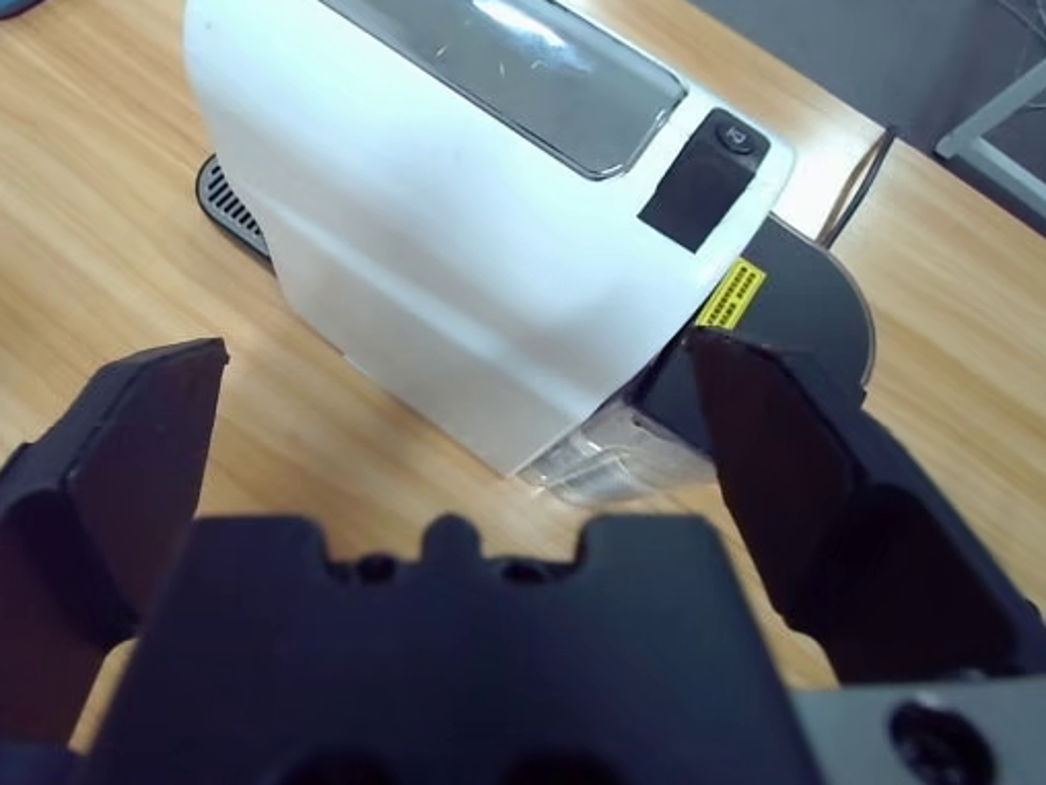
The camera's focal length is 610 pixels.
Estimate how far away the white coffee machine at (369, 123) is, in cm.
19.3
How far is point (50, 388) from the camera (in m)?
0.35
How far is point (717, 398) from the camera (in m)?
0.11
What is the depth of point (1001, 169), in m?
1.47
